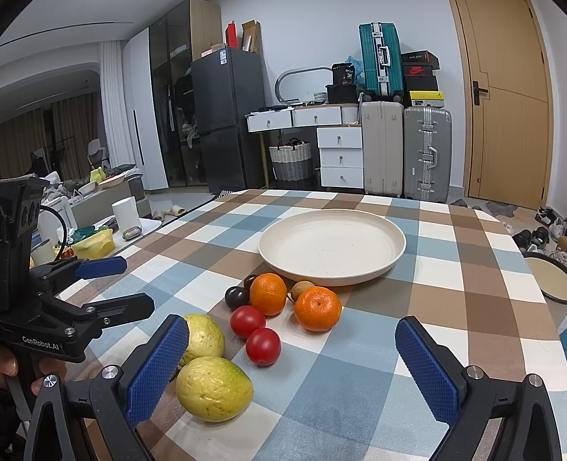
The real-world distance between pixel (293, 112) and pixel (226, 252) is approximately 5.7 ft.
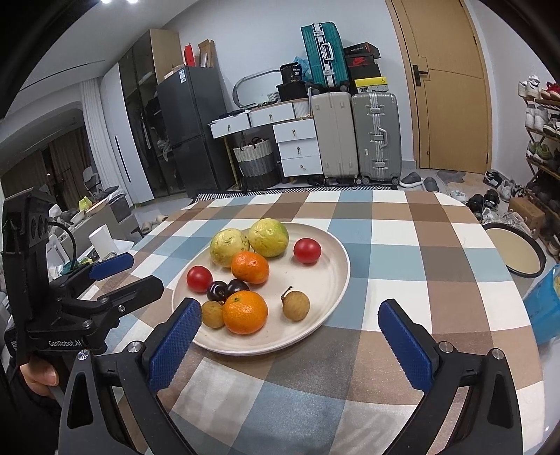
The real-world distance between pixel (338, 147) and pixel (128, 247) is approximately 5.0 ft.
